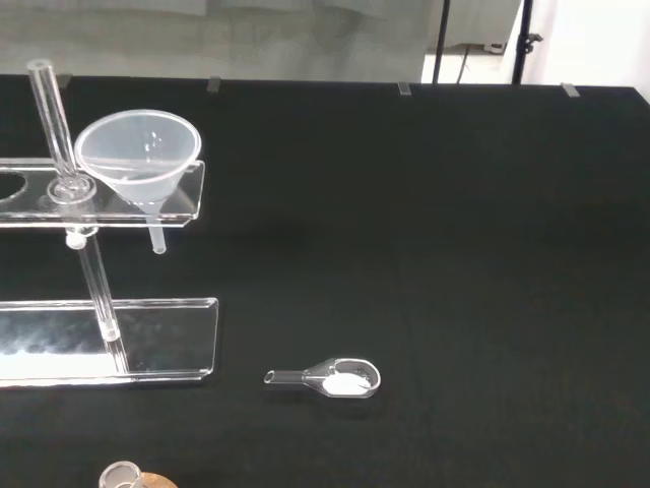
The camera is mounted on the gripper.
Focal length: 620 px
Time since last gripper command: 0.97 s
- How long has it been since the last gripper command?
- 0.97 s
- Please tell me the depth of point (231,93) as seen from the camera. Round it. Tell me briefly.
- The photo places point (231,93) at a depth of 98 cm.
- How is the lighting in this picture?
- Bright light causes strong reflections on the clear surfaces at the left, while the black covering stays dark.
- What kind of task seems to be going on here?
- It looks like a laboratory setup for handling or transferring a white substance with glassware.
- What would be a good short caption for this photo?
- Lab glassware on a black table
- At what distance from the camera does the stand @ (152,336) appear? Round it. Tell me briefly.
- The stand @ (152,336) sits 61 cm from the camera.
- In this picture, how far from the camera is the funnel @ (139,153)? Round it. Use a full sentence.
- Along the camera's viewing axis, the funnel @ (139,153) is 50 cm out.
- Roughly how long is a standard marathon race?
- A standard marathon is about 42.2 kilometres long.
